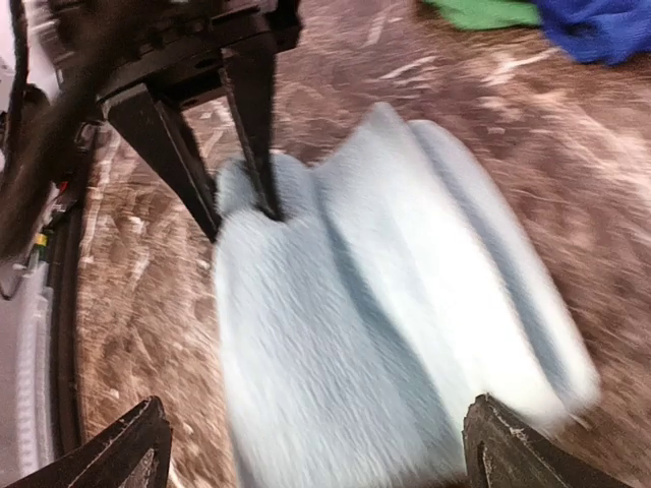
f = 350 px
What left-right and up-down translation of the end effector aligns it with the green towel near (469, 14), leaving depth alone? Lining up the fingers on the green towel means moving them 0.108m right and 0.151m up.
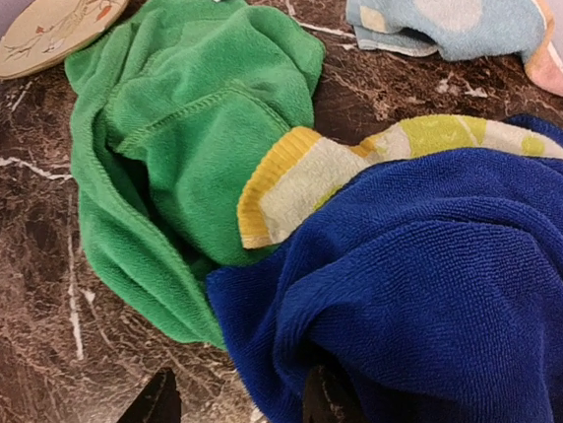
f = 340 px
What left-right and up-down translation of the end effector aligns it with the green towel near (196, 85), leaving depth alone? Lining up the fingers on the green towel near (196, 85) means moving them 0.029m left and 0.072m up.
